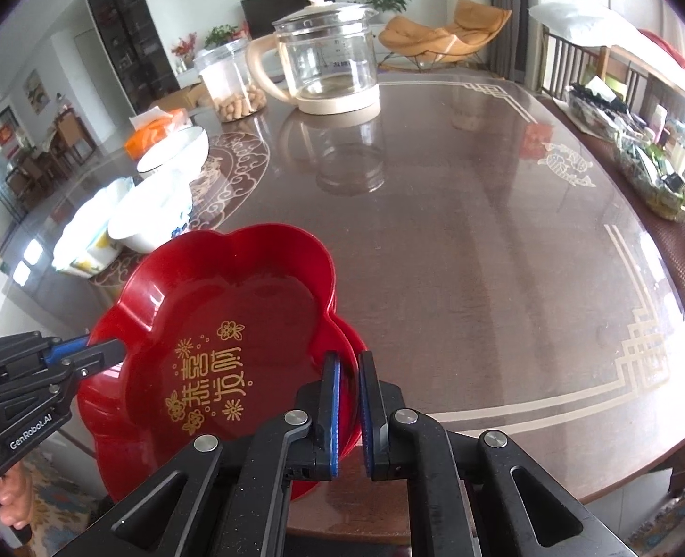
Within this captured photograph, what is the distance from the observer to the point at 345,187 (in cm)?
29.4

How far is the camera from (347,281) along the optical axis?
22.5 centimetres

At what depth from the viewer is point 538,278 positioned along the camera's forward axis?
198mm

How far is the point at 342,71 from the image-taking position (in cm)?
36.7

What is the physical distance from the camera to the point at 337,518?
5.13 inches

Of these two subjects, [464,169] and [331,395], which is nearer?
[331,395]

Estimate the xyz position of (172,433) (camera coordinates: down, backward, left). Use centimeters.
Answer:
(8.7, -12.7, 9.6)

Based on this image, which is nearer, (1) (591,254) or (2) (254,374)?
(2) (254,374)

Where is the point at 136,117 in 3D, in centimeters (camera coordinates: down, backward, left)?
(-34.5, -43.1, 43.7)

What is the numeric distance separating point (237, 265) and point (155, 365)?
0.289 ft

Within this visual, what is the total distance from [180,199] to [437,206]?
0.254m

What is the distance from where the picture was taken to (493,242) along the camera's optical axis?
8.85 inches

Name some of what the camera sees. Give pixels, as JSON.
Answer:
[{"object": "cluttered tray", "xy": [648, 161]}]

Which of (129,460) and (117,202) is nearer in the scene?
(129,460)

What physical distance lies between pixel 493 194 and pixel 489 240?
6.6 cm

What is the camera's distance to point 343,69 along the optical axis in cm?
36.5

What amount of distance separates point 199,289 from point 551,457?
10.51 inches

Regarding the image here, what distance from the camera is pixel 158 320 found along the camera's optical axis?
177 millimetres
